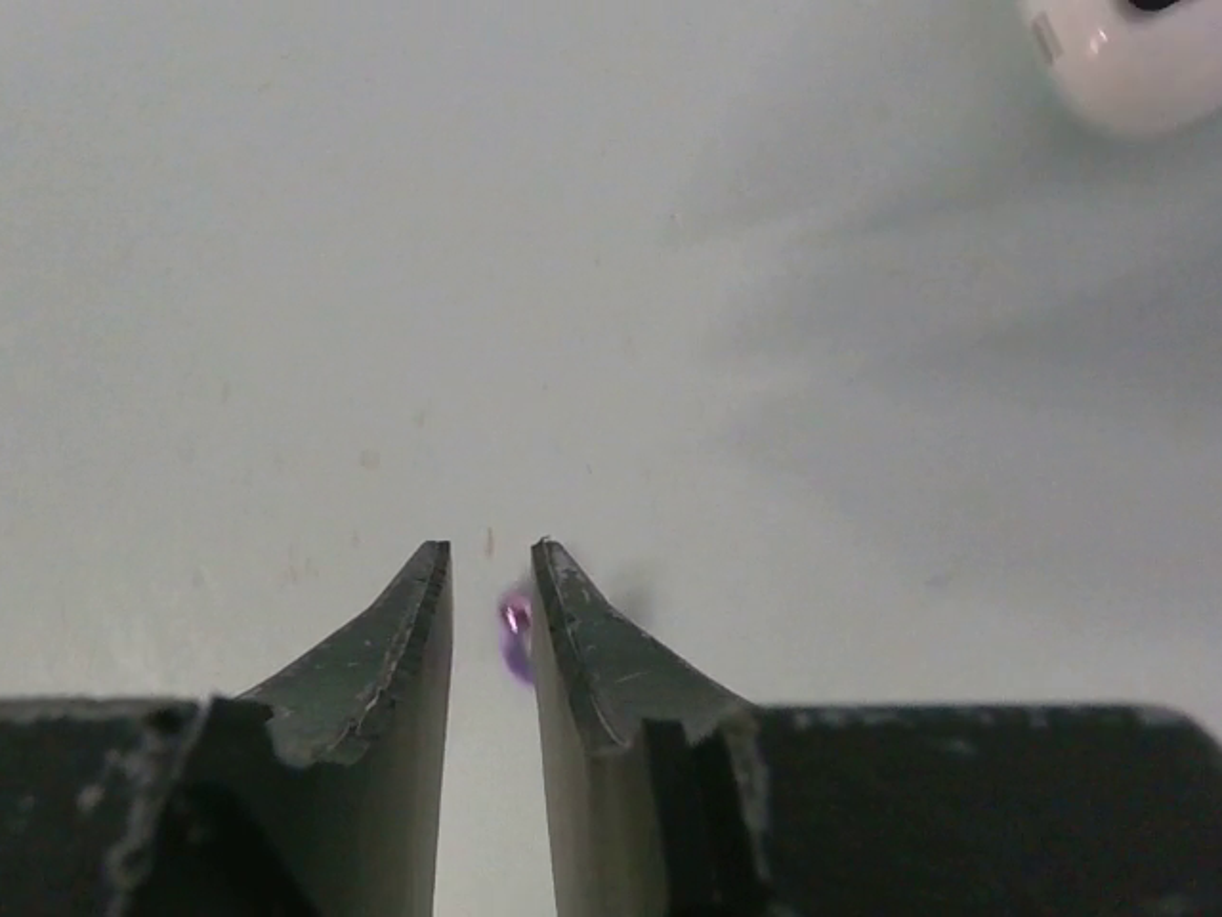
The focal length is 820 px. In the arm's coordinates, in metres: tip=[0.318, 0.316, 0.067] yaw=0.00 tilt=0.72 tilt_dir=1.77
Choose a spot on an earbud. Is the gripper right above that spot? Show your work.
Earbud: at (1152, 62)
Going straight down, the gripper lands at: (530, 491)
Error right in the image ≈ 0.114 m
Error up in the image ≈ 0.088 m
Image right, in the arm's axes = (cos(yaw), sin(yaw)) = (cos(0.00), sin(0.00)) = (1.000, 0.000)
Image up, in the arm's axes = (-sin(yaw), cos(yaw)) = (0.000, 1.000)
Move = error right * image right + error up * image up = 0.114 * (1.000, 0.000) + 0.088 * (0.000, 1.000) = (0.114, 0.088) m
Goal = tip + move = (0.318, 0.316) + (0.114, 0.088) = (0.432, 0.404) m
Distance to move = sqrt(0.114^2 + 0.088^2) = 0.144 m
Lined up (within 0.02 m)? 0.144 >= 0.02, so no
